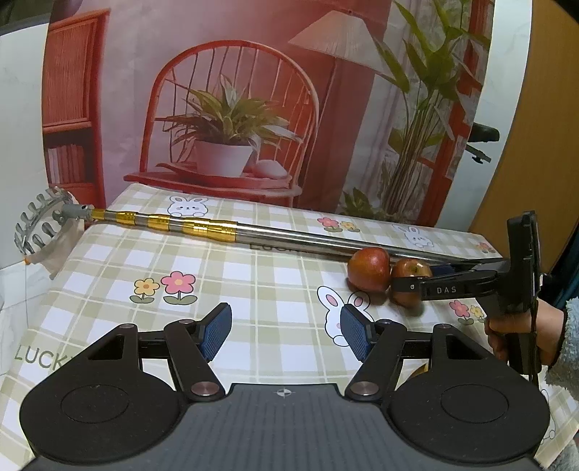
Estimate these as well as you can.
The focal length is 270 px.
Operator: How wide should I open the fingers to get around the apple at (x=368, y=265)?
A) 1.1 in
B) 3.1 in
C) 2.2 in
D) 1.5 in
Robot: C
